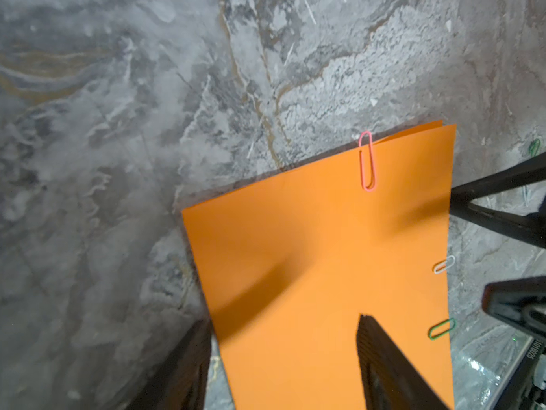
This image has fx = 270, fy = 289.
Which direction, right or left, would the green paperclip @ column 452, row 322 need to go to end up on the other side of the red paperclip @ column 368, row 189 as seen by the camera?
Left.

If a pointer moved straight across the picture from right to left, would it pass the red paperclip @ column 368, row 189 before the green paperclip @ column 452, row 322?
No.

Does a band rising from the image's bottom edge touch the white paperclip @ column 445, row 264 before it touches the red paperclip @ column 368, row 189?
Yes.

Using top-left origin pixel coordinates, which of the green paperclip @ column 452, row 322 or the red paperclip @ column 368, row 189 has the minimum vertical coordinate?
The red paperclip.

